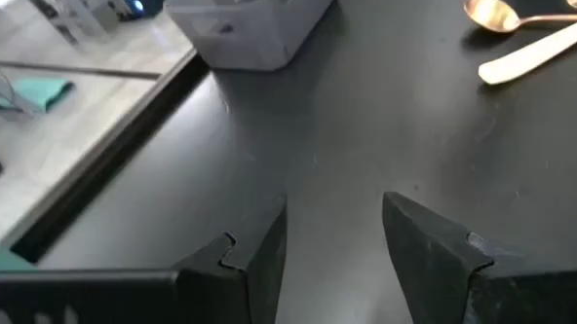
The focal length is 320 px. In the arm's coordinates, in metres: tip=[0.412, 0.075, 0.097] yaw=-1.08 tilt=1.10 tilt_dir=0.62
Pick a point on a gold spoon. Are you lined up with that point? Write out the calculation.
Gold spoon: pixel (490, 12)
Where the gripper would land if lowered vertically: (367, 299)
Offset right in the image ≈ 0.145 m
Offset up in the image ≈ 0.229 m
Image right, in the arm's axes = (cos(yaw), sin(yaw)) = (cos(-1.08), sin(-1.08)) = (0.471, -0.882)
Image up, in the arm's axes = (-sin(yaw), cos(yaw)) = (0.882, 0.471)
Move = offset right × image right + offset up × image up = 0.145 × (0.471, -0.882) + 0.229 × (0.882, 0.471) = (0.270, -0.020) m
Goal = tip + move = (0.412, 0.075) + (0.270, -0.020) = (0.682, 0.055) m
Distance to move = √(0.270² + (-0.020)²) = 0.271 m
Lined up (within 0.02 m)? 0.271 ≥ 0.02, so no
